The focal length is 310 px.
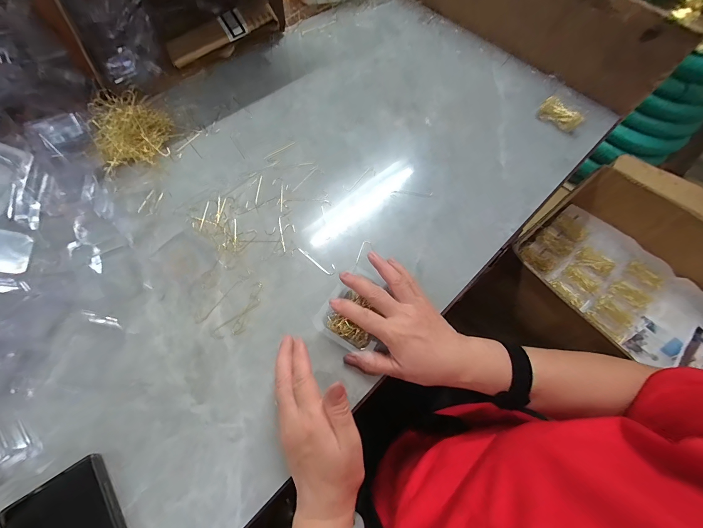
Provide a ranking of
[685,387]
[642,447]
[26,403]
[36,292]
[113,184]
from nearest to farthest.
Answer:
[642,447] → [685,387] → [26,403] → [36,292] → [113,184]

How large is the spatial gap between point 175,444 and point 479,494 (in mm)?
278

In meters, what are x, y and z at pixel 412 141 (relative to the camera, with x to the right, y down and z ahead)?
(0.101, -0.202, 0.515)

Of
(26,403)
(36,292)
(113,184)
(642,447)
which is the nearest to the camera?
(642,447)

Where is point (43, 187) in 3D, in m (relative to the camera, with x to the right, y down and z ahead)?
(-0.385, -0.095, 0.389)

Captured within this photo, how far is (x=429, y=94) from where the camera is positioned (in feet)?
1.869

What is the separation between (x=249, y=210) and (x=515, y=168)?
0.419 meters

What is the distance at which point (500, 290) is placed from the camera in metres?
0.613

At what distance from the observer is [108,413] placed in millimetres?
311

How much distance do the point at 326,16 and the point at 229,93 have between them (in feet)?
1.048

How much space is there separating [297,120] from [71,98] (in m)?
0.332

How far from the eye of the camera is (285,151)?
489mm

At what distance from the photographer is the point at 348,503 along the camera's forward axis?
26.3cm

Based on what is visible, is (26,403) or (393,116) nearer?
(26,403)

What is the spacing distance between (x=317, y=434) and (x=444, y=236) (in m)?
0.303

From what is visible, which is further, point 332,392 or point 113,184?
point 113,184

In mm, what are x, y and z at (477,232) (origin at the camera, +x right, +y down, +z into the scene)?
(184, -46, 456)

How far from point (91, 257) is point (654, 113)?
1998 millimetres

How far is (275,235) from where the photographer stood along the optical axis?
41.9 cm

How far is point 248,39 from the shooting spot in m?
0.560

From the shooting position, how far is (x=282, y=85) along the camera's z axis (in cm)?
56.4

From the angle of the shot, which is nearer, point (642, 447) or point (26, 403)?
point (642, 447)

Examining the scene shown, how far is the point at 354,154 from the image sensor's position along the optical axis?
493 mm
